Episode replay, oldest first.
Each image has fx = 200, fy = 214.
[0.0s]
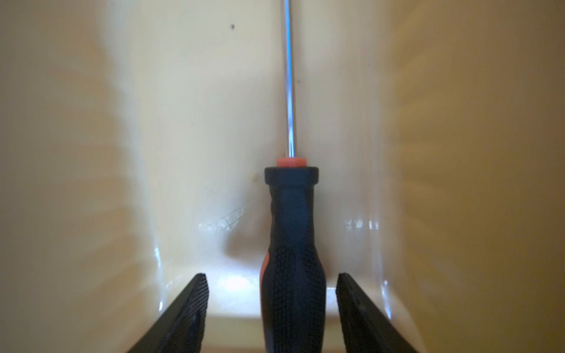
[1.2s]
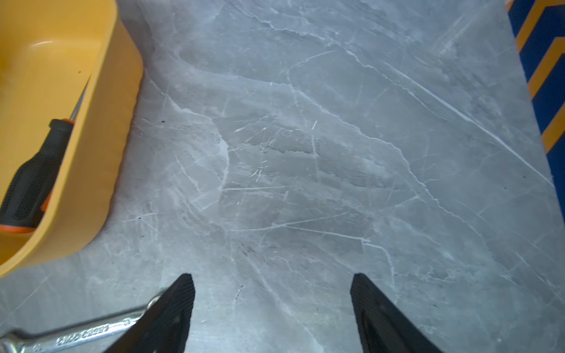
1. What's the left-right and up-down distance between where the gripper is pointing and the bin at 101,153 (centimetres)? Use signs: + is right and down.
(-14.9, -2.4)
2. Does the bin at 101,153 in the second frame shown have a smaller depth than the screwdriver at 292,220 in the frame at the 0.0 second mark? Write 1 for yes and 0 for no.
0
